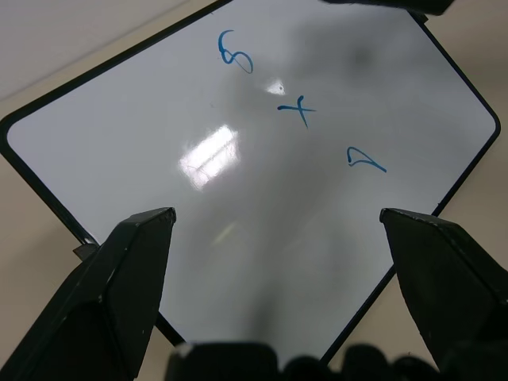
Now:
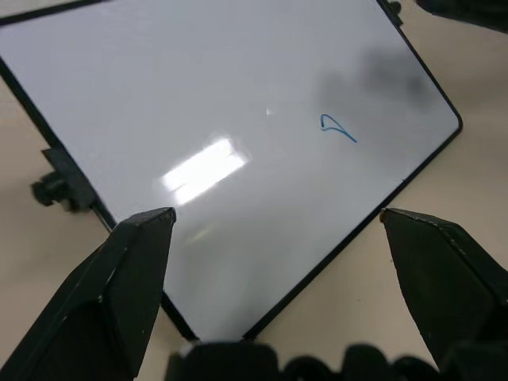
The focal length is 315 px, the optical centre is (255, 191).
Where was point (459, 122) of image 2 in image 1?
[496, 124]
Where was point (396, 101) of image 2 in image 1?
[426, 115]
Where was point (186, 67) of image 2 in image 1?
[200, 124]
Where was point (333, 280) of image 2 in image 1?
[374, 328]
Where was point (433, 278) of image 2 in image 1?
on the gripper
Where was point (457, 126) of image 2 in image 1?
[494, 129]
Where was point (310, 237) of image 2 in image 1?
[346, 286]
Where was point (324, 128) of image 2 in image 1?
[351, 162]
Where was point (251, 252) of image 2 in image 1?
[288, 313]
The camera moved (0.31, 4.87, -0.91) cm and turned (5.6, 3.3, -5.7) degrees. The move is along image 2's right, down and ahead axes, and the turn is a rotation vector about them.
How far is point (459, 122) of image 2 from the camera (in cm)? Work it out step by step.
Same point in image 1: (496, 124)
Lens distortion: small
Corrected for the turn = (496, 124) rotated by (-5.6, -3.3, 5.7) degrees = (469, 180)
Shift in y = 180 - 122 = 58 px
Pixels from centre = 180 - 191 = -11 px
Depth = (focal length * move down - pixels from centre * move ahead) / shift = (315 * 4.87 - (-11) * (-0.91)) / 58 = (1534.05 - 10.01) / 58 = 1524.04 / 58 = 26.3 cm
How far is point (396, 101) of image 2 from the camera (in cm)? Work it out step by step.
Same point in image 1: (426, 115)
Lens distortion: small
Corrected for the turn = (426, 115) rotated by (-5.6, -3.3, 5.7) degrees = (406, 164)
Shift in y = 164 - 101 = 63 px
Pixels from centre = 164 - 191 = -27 px
Depth = (focal length * move down - pixels from centre * move ahead) / shift = (315 * 4.87 - (-27) * (-0.91)) / 63 = (1534.05 - 24.57) / 63 = 1509.48 / 63 = 24.0 cm
